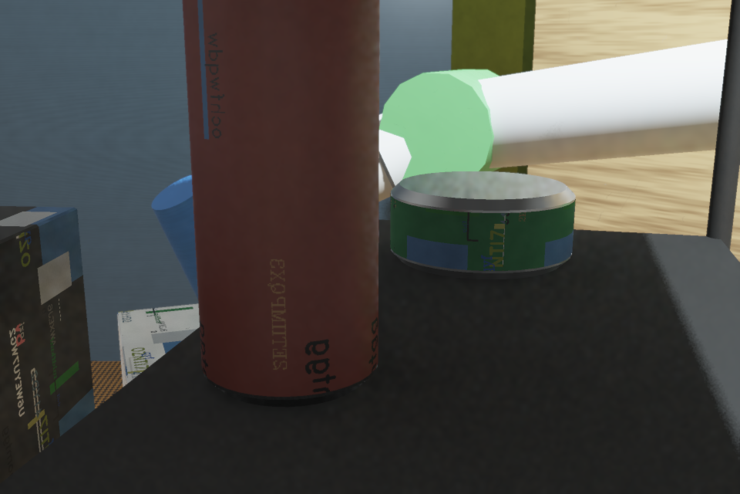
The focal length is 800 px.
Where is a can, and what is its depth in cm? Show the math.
Location: (482, 224)
Opposite edges: (390, 225), (573, 225)
Size in the image = 573 - 390 = 183 px
True size ≈ 8.2 cm
Distance from the camera = focal length · true size / size in the image = 800 · 8.2 / 183 = 35.8 cm
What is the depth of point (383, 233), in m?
0.428
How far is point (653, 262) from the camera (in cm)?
37.3
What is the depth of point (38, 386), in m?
0.276
